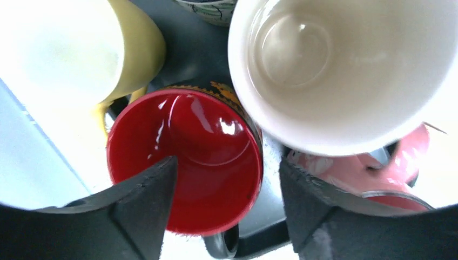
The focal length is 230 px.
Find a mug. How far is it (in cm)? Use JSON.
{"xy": [188, 122], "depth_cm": 24.1}
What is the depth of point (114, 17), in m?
0.131
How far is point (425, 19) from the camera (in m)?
0.094
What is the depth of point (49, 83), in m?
0.156
